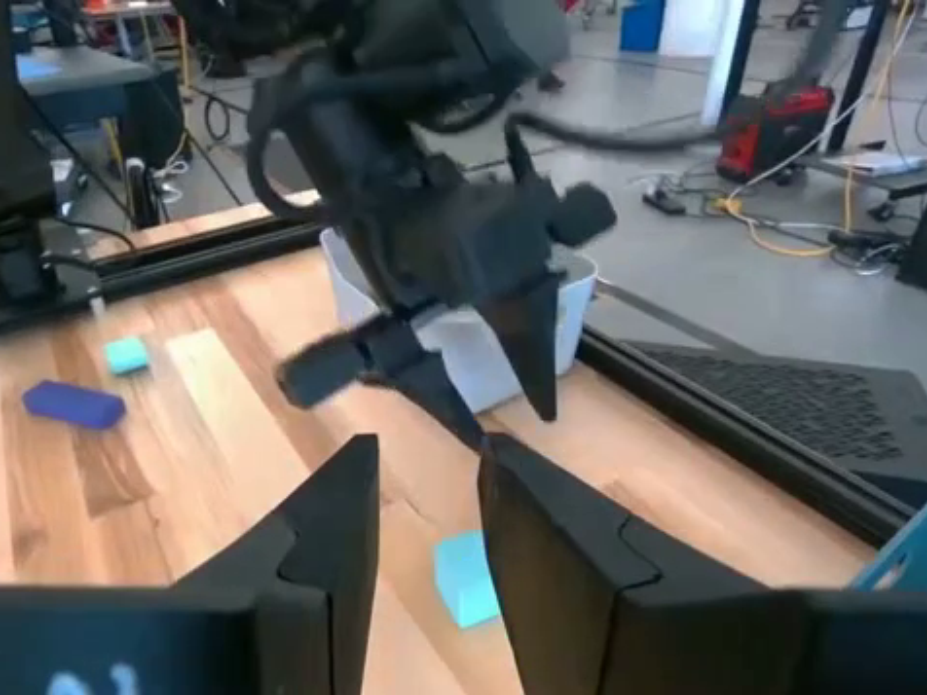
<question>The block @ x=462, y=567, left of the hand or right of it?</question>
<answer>Horizontally, the block @ x=462, y=567 is offset from the gripper to the right.</answer>
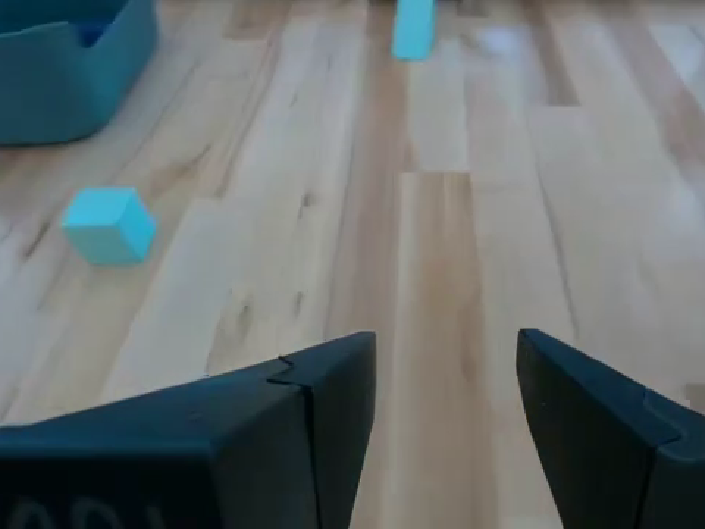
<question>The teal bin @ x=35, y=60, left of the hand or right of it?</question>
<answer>Horizontally, the teal bin is offset from the gripper to the left.</answer>
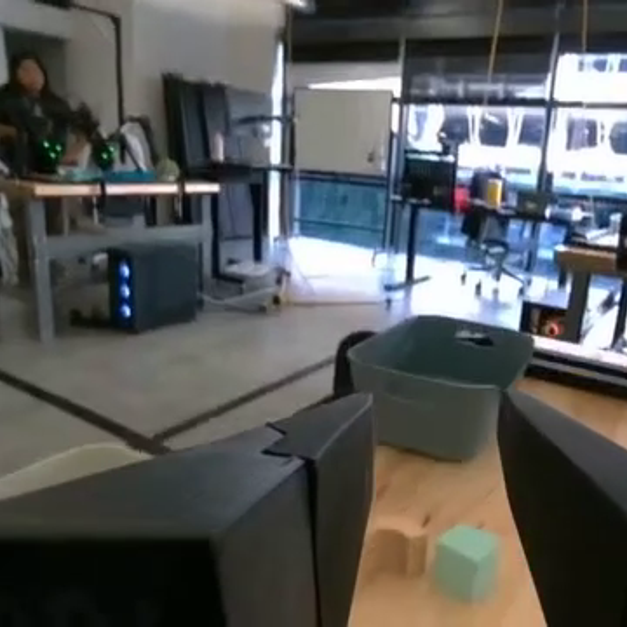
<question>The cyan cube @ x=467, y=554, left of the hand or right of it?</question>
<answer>Horizontally, the cyan cube @ x=467, y=554 is offset from the gripper to the right.</answer>
